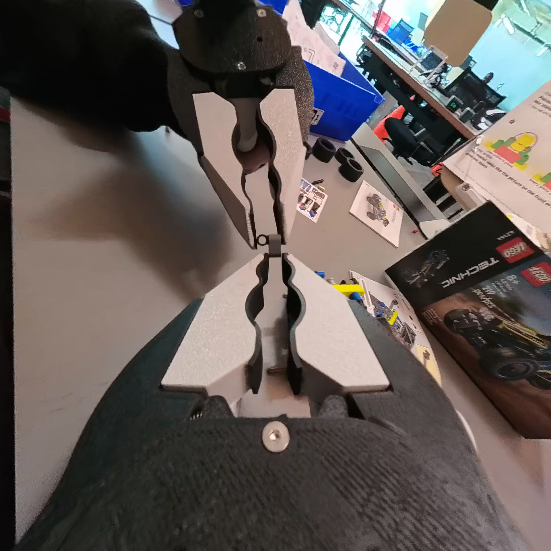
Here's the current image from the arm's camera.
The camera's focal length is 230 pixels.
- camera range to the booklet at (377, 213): 42.5 centimeters
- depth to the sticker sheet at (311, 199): 35.6 centimeters
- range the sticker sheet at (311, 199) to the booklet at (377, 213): 14.8 centimeters
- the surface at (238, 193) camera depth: 14.2 centimeters
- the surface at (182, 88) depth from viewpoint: 14.5 centimeters
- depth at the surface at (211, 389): 6.3 centimeters
